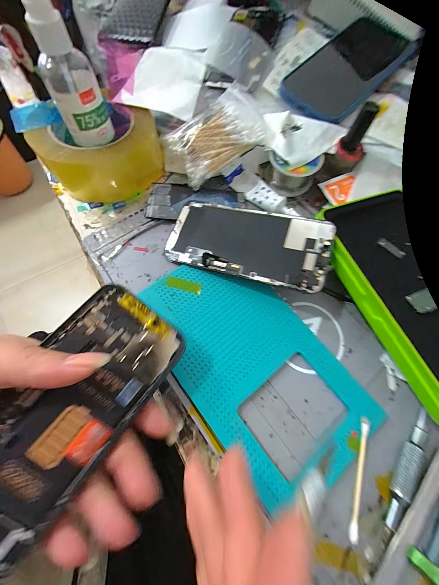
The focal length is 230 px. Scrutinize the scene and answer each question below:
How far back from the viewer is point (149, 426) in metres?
0.146

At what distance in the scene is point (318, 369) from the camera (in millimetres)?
185

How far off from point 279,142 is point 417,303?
0.642ft

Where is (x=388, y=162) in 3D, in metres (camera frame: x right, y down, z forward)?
(0.180, -0.139, 0.243)

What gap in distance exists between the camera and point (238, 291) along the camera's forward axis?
0.205 meters

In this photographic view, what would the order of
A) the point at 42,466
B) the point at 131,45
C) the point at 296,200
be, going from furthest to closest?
the point at 131,45
the point at 296,200
the point at 42,466

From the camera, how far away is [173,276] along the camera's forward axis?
0.206 meters

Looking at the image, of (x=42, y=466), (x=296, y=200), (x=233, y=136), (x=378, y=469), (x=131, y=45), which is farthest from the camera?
(x=131, y=45)

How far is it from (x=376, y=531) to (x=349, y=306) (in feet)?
0.516

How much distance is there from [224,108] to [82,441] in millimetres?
298

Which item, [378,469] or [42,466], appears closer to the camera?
[42,466]

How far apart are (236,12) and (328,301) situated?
406mm

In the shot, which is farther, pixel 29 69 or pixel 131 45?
pixel 131 45

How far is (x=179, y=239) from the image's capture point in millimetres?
218

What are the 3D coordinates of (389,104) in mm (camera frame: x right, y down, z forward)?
(192, -213, 256)

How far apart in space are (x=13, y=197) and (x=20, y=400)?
1.549 meters

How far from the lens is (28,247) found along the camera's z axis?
3.987 ft

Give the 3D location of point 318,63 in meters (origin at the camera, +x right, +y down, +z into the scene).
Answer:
(0.114, -0.263, 0.260)

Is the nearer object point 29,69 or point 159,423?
point 159,423

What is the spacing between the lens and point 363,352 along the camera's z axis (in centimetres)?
19.5

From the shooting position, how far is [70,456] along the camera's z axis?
127mm

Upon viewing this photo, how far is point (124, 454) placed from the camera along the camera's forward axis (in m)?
0.135

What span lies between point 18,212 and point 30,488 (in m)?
1.572
